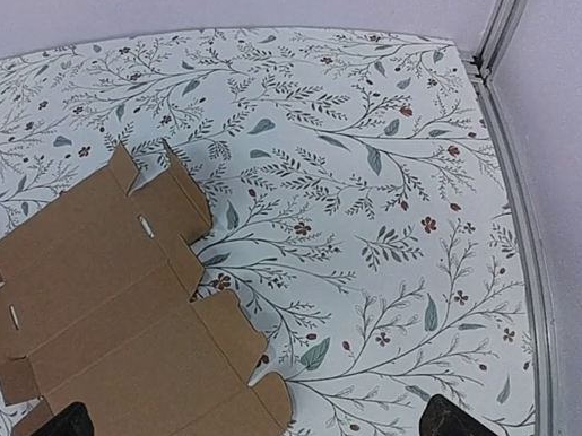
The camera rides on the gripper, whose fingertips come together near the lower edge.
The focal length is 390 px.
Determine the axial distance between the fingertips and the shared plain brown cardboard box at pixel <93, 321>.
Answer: 21.0cm
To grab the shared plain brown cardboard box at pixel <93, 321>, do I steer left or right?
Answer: left
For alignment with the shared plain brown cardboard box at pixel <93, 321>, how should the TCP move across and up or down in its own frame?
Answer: left by 15.1cm, then down by 13.6cm
